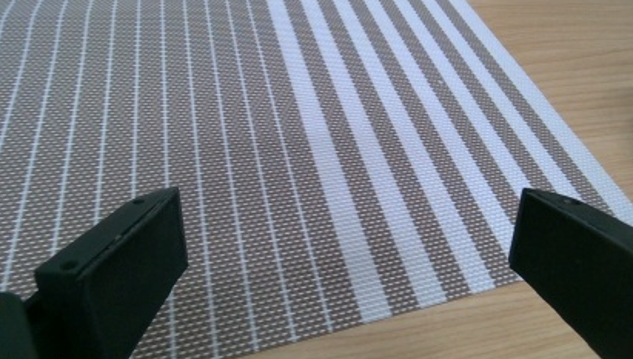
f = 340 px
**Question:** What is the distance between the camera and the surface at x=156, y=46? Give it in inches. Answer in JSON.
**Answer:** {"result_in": 7.0}

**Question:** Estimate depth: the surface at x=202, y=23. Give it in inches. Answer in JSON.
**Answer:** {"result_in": 7.7}

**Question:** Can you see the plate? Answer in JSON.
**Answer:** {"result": false}

